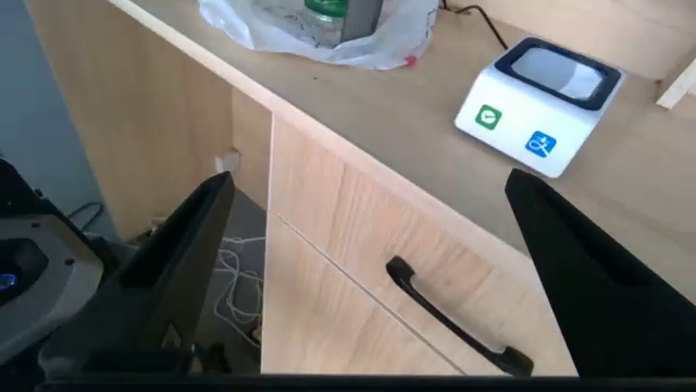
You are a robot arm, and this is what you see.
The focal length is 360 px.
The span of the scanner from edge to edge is 3.7 inches.
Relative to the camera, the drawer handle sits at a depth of 11.9 inches.
